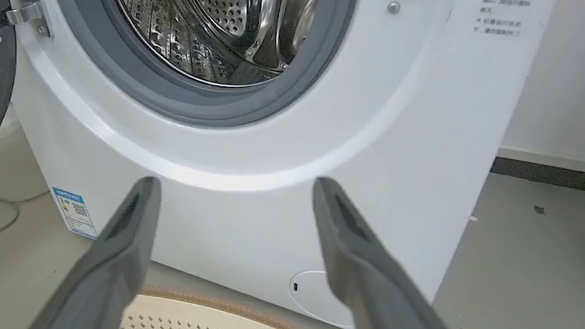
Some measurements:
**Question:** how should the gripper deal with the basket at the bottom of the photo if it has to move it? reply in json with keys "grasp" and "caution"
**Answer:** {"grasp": "pinch the rim from above", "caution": "close gently and lift slowly so it doesn't tip or bump the washer"}

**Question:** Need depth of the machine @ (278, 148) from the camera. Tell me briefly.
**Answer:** Depth: 42.6 centimetres.

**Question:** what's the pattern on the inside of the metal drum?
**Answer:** small round holes

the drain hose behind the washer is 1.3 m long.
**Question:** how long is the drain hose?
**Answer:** 1.3 m

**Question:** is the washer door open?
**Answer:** yes, it's open

